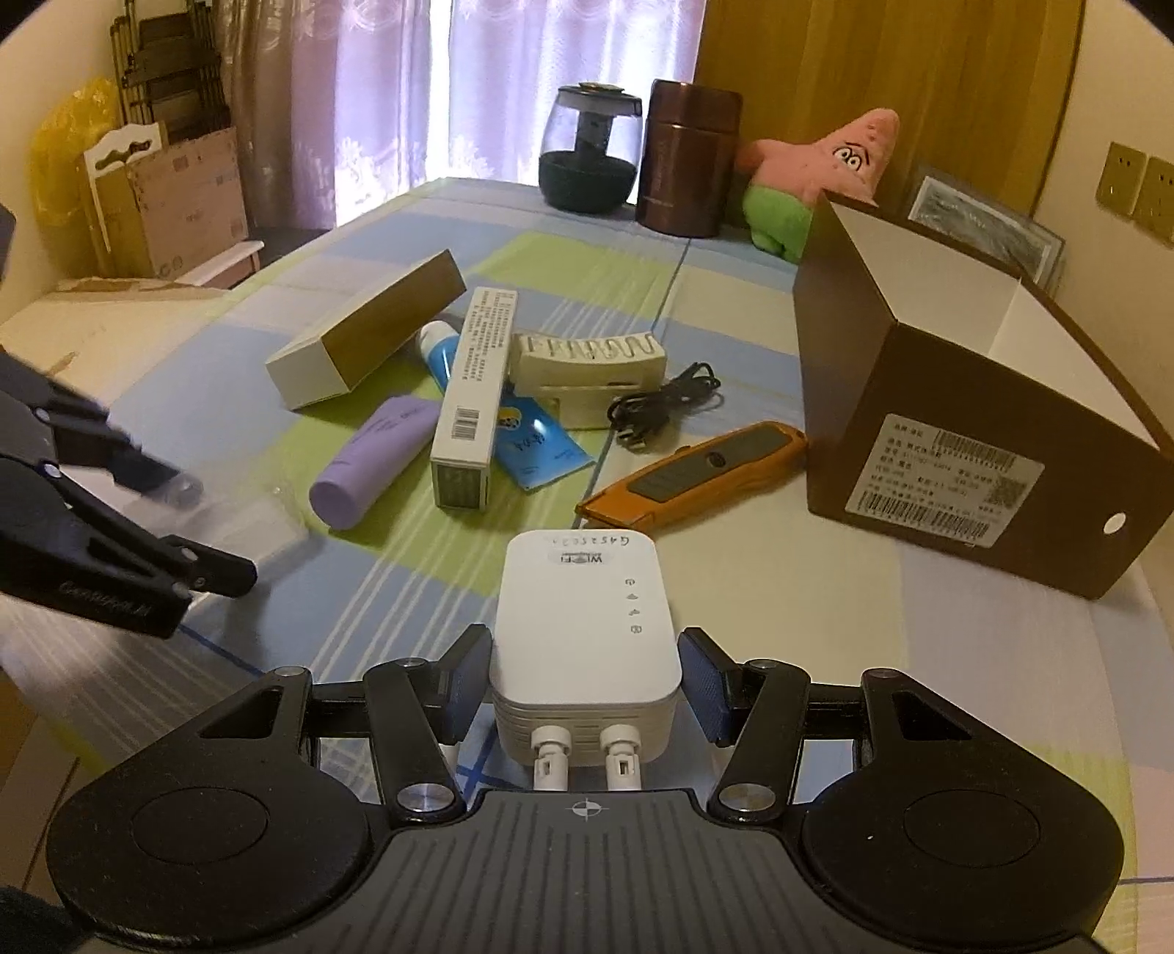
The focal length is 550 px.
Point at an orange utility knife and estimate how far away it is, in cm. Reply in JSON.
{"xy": [706, 475], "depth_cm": 26.9}
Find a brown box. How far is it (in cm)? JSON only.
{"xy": [173, 210], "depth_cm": 104.6}
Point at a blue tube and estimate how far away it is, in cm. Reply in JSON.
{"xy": [536, 452], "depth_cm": 29.1}
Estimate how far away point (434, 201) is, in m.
0.60
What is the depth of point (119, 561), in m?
0.12
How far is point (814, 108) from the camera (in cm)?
51.2
